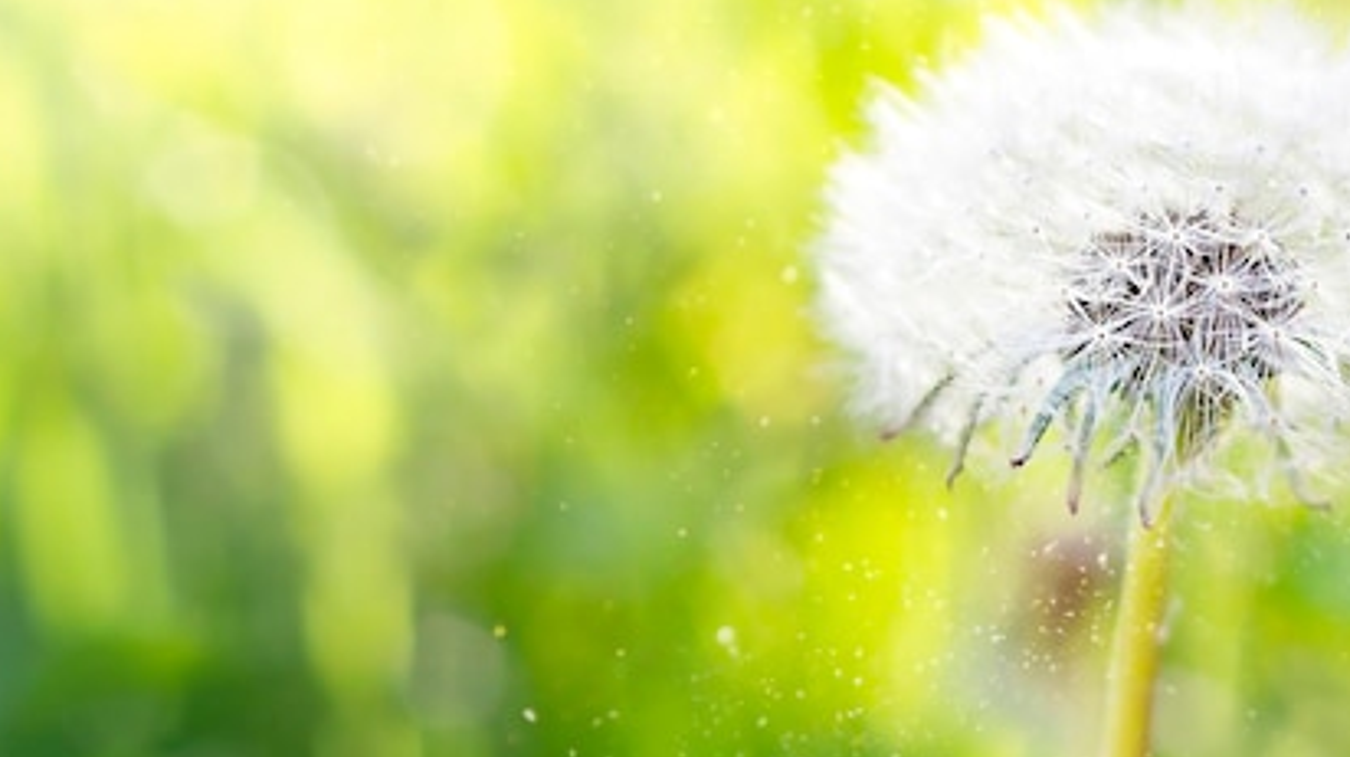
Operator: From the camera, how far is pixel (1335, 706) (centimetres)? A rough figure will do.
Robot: 26 cm
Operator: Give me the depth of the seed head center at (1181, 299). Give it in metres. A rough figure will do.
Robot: 0.21 m
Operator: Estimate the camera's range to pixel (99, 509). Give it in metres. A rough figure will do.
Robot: 0.26 m
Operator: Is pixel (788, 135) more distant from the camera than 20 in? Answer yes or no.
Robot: no
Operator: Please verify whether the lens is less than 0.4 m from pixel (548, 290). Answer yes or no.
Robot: yes
